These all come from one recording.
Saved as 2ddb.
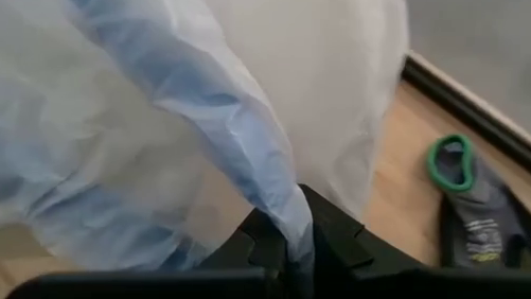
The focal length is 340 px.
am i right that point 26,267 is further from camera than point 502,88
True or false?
False.
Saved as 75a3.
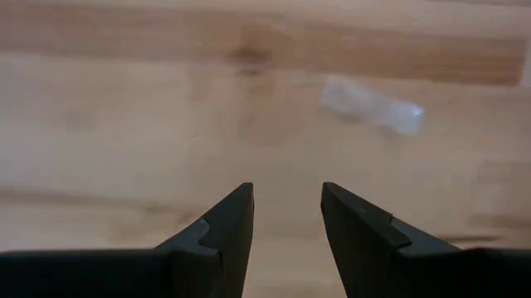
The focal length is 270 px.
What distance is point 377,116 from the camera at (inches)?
6.1 inches.
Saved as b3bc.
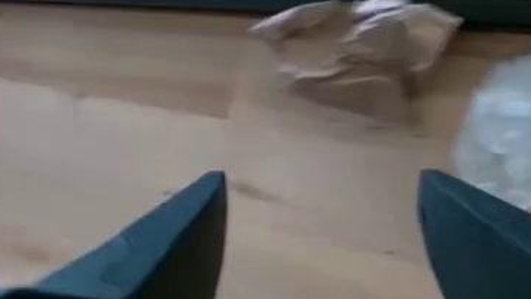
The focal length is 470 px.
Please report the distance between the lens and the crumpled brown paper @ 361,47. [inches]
7.5 inches.
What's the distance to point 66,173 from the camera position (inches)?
11.9 inches.
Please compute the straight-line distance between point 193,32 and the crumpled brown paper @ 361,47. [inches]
4.3 inches.
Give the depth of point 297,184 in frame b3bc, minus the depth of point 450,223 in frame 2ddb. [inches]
-5.7 inches.
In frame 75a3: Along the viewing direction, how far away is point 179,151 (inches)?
6.2 inches.
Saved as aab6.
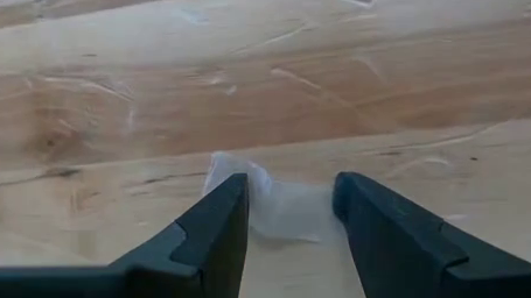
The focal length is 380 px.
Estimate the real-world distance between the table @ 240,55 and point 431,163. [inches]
2.2 inches.
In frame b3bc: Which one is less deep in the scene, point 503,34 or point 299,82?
Point 503,34.
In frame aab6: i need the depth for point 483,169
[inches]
3.8 inches.
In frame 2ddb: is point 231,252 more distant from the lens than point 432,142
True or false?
False.
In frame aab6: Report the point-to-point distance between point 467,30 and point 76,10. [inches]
3.9 inches.
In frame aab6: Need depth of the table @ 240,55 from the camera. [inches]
3.7 inches.
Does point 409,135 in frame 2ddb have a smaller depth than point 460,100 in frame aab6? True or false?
False.
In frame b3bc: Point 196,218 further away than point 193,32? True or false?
False.
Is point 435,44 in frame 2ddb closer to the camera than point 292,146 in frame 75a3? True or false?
False.
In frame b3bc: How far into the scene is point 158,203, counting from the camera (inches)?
10.4 inches.
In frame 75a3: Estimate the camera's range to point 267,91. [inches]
6.0 inches.
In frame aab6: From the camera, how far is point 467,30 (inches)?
3.4 inches.
